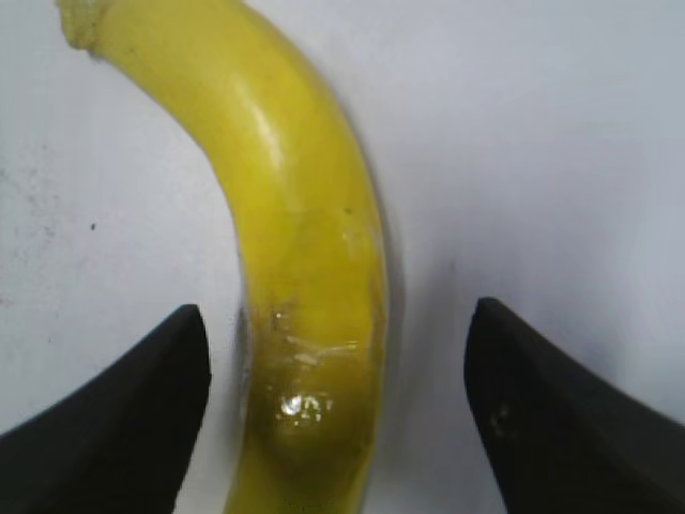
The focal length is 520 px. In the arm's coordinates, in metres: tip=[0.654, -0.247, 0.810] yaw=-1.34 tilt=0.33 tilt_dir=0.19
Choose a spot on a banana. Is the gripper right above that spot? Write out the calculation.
Banana: pixel (306, 245)
Spot straight below the gripper: (339, 347)
Error right in the picture ≈ -0.008 m
Error up in the picture ≈ 0.024 m
Picture right, in the arm's axes = (cos(yaw), sin(yaw)) = (cos(-1.34), sin(-1.34)) = (0.229, -0.973)
Picture up, in the arm's axes = (-sin(yaw), cos(yaw)) = (0.973, 0.229)
Move = error right × picture right + error up × picture up = -0.008 × (0.229, -0.973) + 0.024 × (0.973, 0.229) = (0.022, 0.013) m
Target = tip + move = (0.654, -0.247) + (0.022, 0.013) = (0.676, -0.234) m
Length of the move = √(0.022² + 0.013²) = 0.026 m
Lined up (within 0.02 m)? 0.026 ≥ 0.02, so no
